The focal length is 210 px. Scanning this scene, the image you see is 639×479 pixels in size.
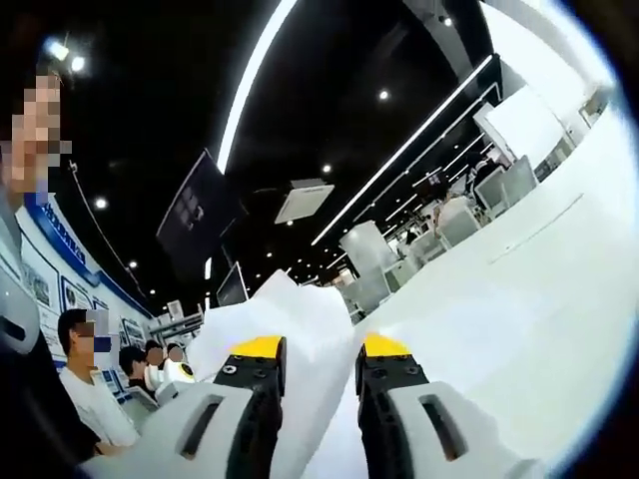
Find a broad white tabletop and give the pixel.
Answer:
[520, 298]

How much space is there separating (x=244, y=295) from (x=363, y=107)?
311.9 centimetres

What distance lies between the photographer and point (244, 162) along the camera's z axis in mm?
2624

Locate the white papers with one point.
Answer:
(301, 330)

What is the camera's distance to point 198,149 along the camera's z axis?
6.905 ft

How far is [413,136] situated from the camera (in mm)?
3454

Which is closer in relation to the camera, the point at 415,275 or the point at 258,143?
the point at 415,275

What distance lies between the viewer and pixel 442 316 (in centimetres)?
29.5

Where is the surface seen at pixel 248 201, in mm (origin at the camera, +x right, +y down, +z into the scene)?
(-1196, -689, 3322)

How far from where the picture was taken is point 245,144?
238.2 cm

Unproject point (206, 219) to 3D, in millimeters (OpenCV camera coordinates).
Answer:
(-460, -94, 760)

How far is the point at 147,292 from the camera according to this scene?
3664mm

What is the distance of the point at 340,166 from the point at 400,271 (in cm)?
220.8

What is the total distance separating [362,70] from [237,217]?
2.659 meters

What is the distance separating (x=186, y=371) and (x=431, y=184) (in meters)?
3.179

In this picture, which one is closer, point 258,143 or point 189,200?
point 189,200

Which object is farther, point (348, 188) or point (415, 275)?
point (348, 188)

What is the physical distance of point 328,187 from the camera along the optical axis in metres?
3.558

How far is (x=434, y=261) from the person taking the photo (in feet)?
3.021
